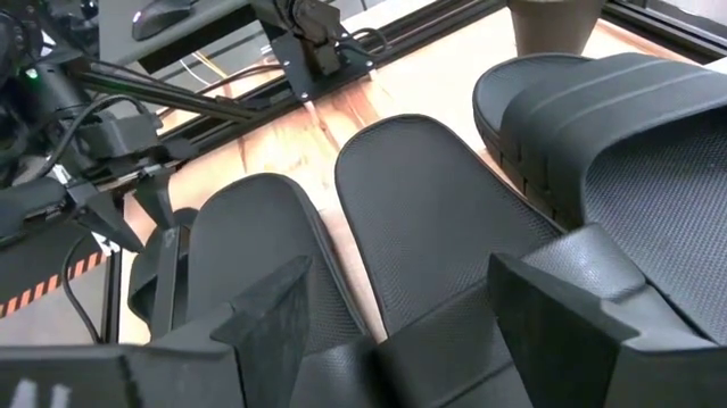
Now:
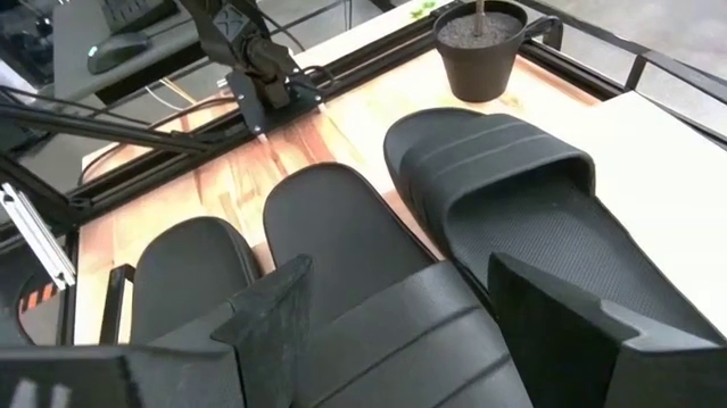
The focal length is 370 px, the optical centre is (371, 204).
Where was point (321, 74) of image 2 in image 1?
[374, 38]
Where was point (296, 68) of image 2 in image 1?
[344, 33]
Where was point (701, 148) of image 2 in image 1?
out of view
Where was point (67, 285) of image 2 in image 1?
[113, 252]
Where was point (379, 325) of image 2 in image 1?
hidden
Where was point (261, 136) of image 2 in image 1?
[308, 104]
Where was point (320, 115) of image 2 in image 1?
[371, 82]
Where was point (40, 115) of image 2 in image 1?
[87, 75]
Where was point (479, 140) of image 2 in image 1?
[618, 80]
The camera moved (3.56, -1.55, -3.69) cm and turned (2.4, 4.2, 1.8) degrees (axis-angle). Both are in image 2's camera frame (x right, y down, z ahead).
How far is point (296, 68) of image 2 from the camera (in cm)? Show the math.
Match in image 1: (344, 33)
Lens distortion: small
Without the rotation = (344, 33) rotated by (-2.4, -4.2, -1.8) degrees = (312, 51)
Disparity in y = 51 − 68 = -17 px
Pixels from centre = 51 − 204 = -153 px
Depth = (focal length × move down − pixels from centre × move ahead) ÷ disparity = (370 × (-1.55) − (-153) × (-3.69)) ÷ (-17) = (-573.5 − 564.57) ÷ (-17) = -1138.07 ÷ (-17) = 66.9 cm
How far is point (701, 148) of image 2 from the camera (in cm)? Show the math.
Match in image 1: out of view, so can't triangulate
Depth ≈ 40.8 cm
